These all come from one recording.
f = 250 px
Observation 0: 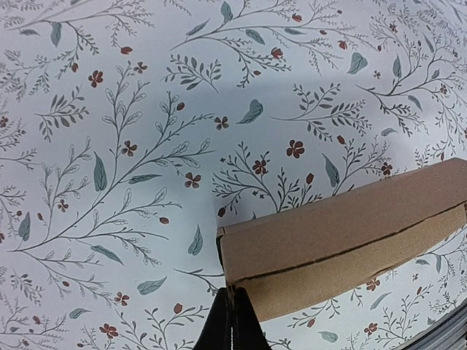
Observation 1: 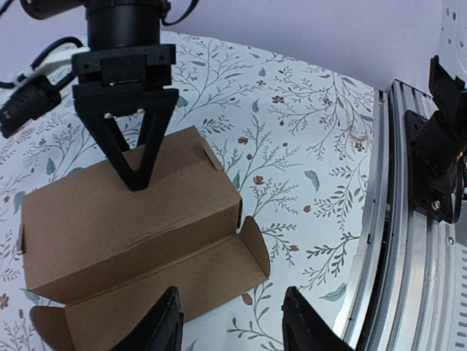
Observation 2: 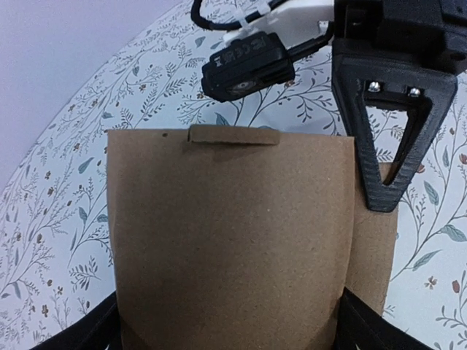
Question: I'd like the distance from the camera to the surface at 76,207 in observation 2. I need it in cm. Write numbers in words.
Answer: Twenty-eight centimetres.

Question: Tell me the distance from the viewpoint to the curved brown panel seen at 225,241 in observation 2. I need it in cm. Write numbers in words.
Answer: Seven centimetres.

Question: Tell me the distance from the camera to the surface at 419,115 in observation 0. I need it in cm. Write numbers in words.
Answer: Twenty-three centimetres.

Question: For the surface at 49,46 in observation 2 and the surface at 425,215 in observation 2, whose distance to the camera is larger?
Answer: The surface at 49,46 in observation 2.

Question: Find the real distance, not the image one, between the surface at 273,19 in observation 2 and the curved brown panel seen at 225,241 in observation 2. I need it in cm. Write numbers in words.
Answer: Eleven centimetres.

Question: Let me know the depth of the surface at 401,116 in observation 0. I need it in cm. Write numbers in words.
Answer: Twenty-three centimetres.

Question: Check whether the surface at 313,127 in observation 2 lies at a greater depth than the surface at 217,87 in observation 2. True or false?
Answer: True.

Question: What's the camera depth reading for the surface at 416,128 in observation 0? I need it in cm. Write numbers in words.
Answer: Twenty-three centimetres.

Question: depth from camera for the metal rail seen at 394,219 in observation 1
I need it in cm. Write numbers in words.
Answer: Twenty-four centimetres.

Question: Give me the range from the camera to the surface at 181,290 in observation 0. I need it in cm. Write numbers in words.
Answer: Twenty centimetres.

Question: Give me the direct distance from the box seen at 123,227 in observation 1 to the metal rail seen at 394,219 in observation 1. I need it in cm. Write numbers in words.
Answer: Twenty-eight centimetres.

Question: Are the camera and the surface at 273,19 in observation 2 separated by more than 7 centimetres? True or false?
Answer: True.

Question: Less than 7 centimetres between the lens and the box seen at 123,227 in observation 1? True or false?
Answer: False.

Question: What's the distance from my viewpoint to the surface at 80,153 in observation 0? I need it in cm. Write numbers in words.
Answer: Twenty centimetres.

